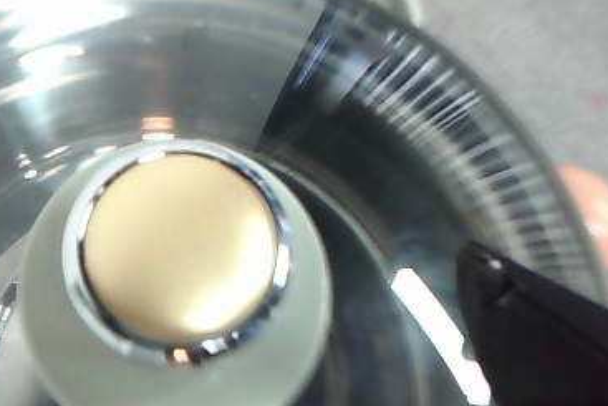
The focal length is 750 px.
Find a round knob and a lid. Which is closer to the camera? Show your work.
Round knob: pixel (181, 241), depth ≈ 15.3 cm
Lid: pixel (96, 116), depth ≈ 27.6 cm
Compare the depths: 15.3 < 27.6
Answer: round knob
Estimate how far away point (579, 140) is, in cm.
38.8
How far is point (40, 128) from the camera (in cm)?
26.8
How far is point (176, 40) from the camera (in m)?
0.264
